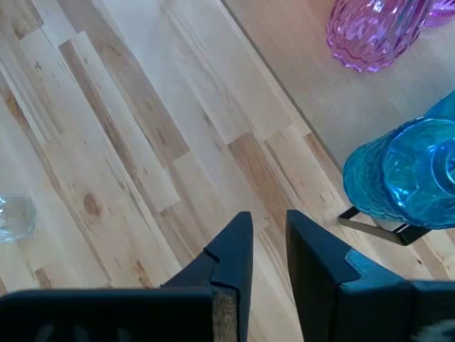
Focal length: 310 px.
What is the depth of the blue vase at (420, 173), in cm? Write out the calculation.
Physical span ≈ 5.6 cm
Edges: (411, 223), (432, 119)
Span in pixels = √((432 − 411)² + (223 − 119)²) = 106 px
Depth = focal length × physical span ÷ span in pixels = 310 × 5.6 ÷ 106 = 16.4 cm
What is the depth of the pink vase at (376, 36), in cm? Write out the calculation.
Physical span ≈ 6.5 cm
Edges: (328, 36), (417, 36)
Span in pixels = 417 − 328 = 89 px
Depth = focal length × physical span ÷ span in pixels = 310 × 6.5 ÷ 89 = 22.6 cm
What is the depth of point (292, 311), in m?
0.39
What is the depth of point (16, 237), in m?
0.40
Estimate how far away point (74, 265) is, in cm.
40.7
